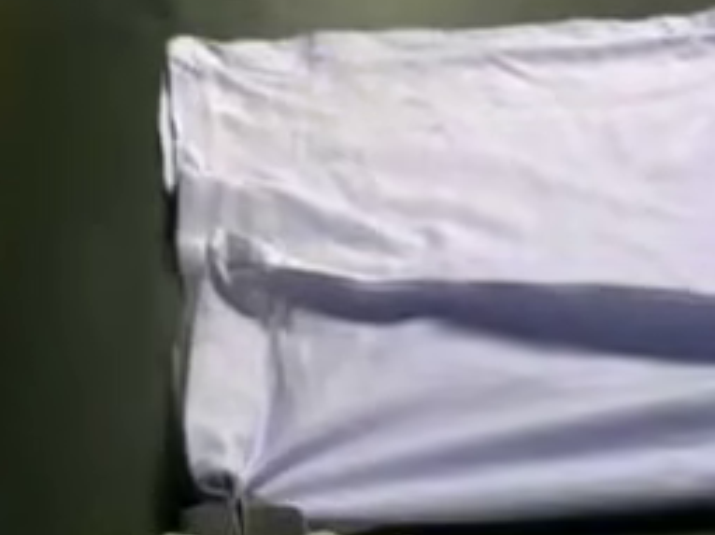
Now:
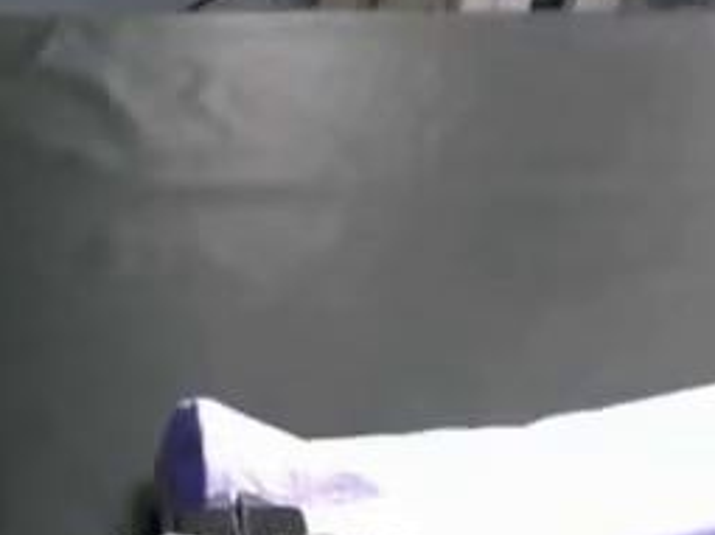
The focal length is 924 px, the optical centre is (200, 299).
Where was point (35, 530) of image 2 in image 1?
[72, 260]
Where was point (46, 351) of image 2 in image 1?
[92, 153]
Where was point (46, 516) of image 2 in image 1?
[82, 251]
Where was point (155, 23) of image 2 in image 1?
out of view
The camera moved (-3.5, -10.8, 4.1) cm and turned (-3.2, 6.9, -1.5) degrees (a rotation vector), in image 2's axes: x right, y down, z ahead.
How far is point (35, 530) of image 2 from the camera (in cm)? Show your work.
Match in image 1: (72, 260)
Lens distortion: small
Without the rotation = (72, 260) rotated by (3.2, -6.9, 1.5) degrees = (-43, 202)
Shift in y = 202 - 530 = -328 px
Pixels from centre = 202 - 299 = -97 px
Depth = (focal length * move down - pixels from centre * move ahead) / shift = (924 * (-10.8) - (-97) * 4.1) / (-328) = (-9979.2 - (-397.7)) / (-328) = -9581.5 / (-328) = 29.2 cm
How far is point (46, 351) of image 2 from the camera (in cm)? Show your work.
Match in image 1: (92, 153)
Lens distortion: small
Without the rotation = (92, 153) rotated by (3.2, -6.9, 1.5) degrees = (-20, 91)
Shift in y = 91 - 351 = -260 px
Pixels from centre = 91 - 299 = -208 px
Depth = (focal length * move down - pixels from centre * move ahead) / shift = (924 * (-10.8) - (-208) * 4.1) / (-260) = (-9979.2 - (-852.8)) / (-260) = -9126.4 / (-260) = 35.1 cm
